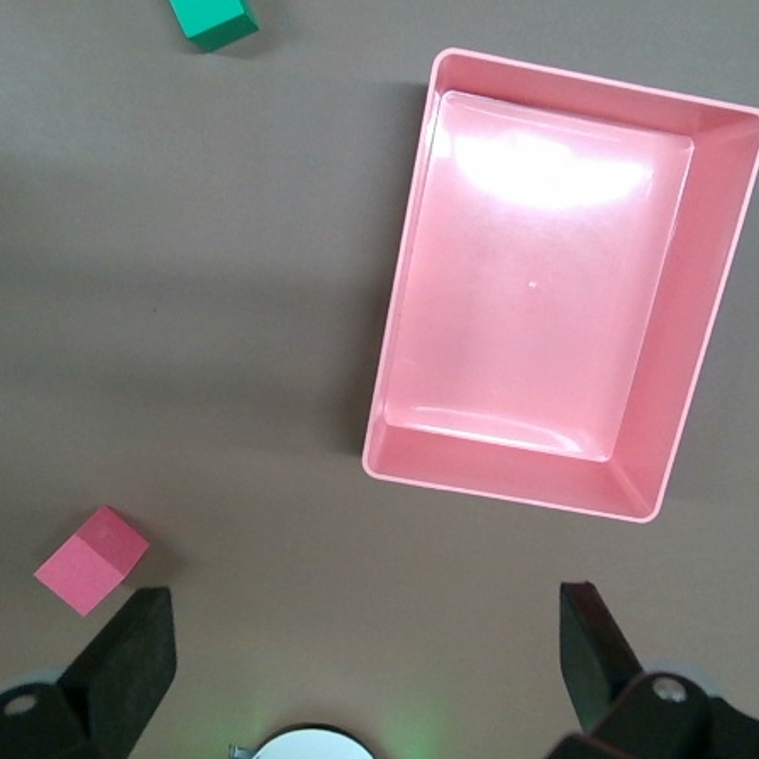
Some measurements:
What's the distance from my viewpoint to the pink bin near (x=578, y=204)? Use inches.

22.3 in

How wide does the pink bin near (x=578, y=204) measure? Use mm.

257 mm

